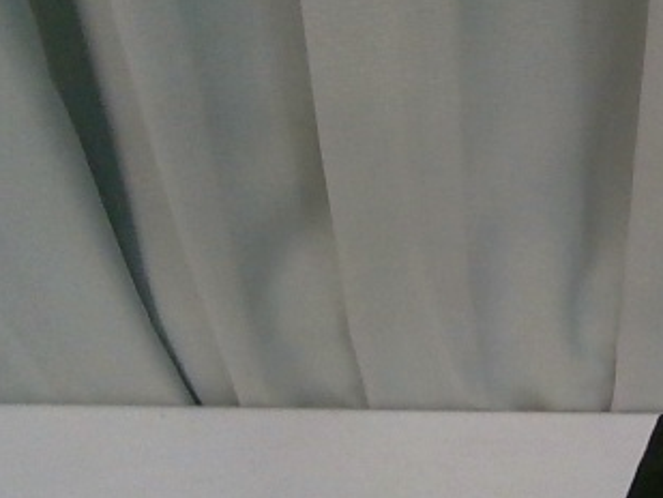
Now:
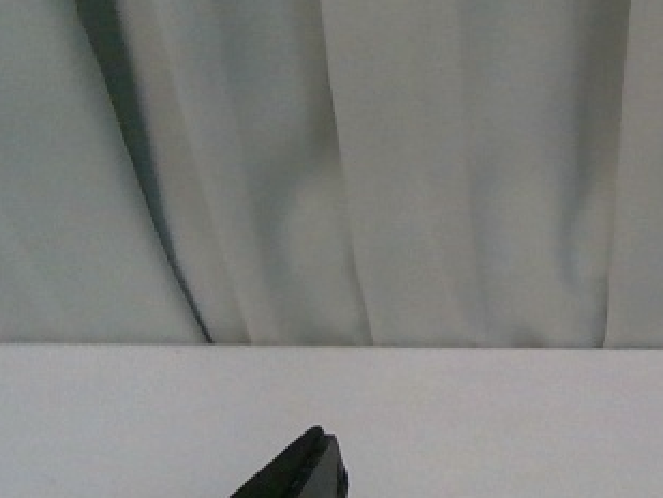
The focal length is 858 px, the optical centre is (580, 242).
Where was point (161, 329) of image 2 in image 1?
[146, 390]
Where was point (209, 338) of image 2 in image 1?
[196, 399]
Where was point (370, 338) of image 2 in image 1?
[365, 400]
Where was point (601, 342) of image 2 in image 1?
[609, 406]
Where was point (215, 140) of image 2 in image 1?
[198, 203]
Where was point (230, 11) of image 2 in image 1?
[212, 71]
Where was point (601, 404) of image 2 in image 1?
[609, 476]
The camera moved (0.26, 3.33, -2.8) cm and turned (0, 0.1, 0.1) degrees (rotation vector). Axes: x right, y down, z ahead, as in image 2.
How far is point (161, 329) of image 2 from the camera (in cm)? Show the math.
Match in image 1: (146, 390)
Lens distortion: small
With the camera's turn undone = (146, 390) rotated by (0, -0.1, -0.1) degrees = (144, 391)
Disparity in y = 391 − 329 = 62 px
Pixels from centre = 391 − 242 = 149 px
Depth = (focal length × move down − pixels from centre × move ahead) ÷ disparity = (858 × 3.33 − 149 × (-2.8)) ÷ 62 = (2857.14 − (-417.2)) ÷ 62 = 3274.34 ÷ 62 = 52.8 cm
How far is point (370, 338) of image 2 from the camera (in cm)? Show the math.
Match in image 1: (365, 400)
Lens distortion: small
With the camera's turn undone = (365, 400) rotated by (0, -0.1, -0.1) degrees = (364, 400)
Disparity in y = 400 − 338 = 62 px
Pixels from centre = 400 − 242 = 158 px
Depth = (focal length × move down − pixels from centre × move ahead) ÷ disparity = (858 × 3.33 − 158 × (-2.8)) ÷ 62 = (2857.14 − (-442.4)) ÷ 62 = 3299.54 ÷ 62 = 53.2 cm
